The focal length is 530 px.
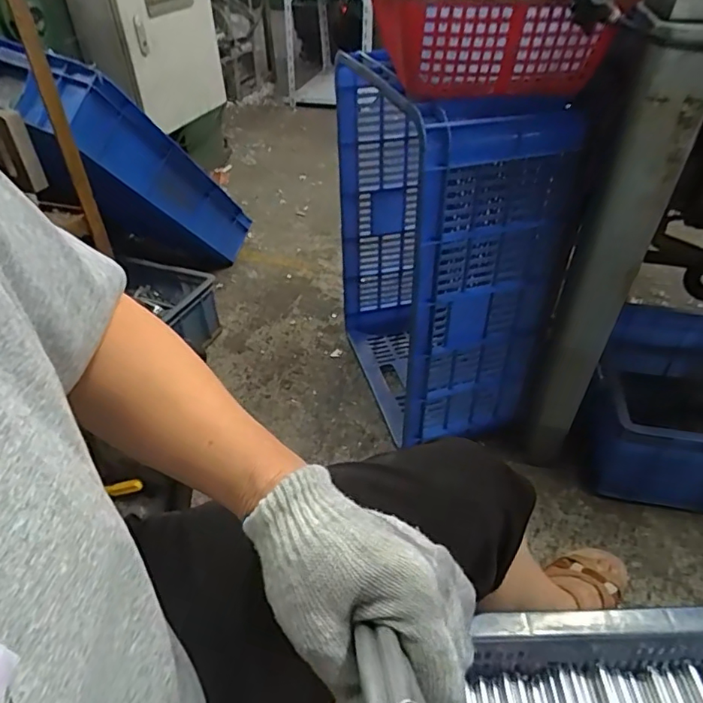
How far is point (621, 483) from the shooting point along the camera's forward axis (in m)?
0.877

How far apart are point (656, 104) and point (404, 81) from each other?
293 millimetres

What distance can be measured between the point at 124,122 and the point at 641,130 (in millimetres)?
920

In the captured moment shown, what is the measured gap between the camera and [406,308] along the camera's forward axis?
4.160 feet

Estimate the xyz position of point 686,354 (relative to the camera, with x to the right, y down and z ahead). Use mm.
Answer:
(688, 5, 1081)

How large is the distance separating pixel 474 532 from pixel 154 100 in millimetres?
1506

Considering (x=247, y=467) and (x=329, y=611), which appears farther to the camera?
(x=247, y=467)

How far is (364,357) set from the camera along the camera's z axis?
1.219m

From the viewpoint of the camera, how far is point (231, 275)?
1.519 metres

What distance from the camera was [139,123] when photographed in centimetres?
106.9

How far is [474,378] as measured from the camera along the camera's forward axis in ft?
2.994

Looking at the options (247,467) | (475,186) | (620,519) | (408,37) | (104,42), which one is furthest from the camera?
(104,42)

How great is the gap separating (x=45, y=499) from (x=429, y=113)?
58.1 centimetres

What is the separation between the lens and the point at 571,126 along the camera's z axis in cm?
67.1

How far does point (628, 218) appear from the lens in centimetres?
66.9

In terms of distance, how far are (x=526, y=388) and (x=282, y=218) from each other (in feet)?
3.867

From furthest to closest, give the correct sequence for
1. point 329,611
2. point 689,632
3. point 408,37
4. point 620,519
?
point 620,519, point 408,37, point 689,632, point 329,611

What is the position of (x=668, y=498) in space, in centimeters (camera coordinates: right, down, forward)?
(52.8, 24.5, 87.5)

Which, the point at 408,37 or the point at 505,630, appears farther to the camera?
the point at 408,37

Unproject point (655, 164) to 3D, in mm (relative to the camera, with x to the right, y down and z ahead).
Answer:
(346, -213, 599)

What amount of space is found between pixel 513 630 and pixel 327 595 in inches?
8.73

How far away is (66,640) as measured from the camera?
0.593 ft
